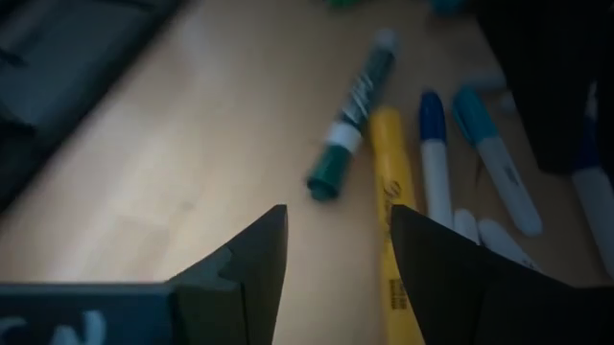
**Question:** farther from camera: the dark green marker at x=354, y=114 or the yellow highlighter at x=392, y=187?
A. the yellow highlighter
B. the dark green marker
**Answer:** B.

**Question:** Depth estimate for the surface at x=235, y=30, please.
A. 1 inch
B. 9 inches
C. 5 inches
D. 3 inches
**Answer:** B.

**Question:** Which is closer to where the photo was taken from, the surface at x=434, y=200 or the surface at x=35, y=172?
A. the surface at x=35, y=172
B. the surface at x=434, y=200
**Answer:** B.

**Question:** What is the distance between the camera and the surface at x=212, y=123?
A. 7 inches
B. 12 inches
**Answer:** A.

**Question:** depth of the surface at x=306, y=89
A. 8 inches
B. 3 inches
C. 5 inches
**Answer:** A.

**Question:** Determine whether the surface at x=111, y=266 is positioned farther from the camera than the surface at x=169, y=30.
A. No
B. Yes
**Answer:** A.

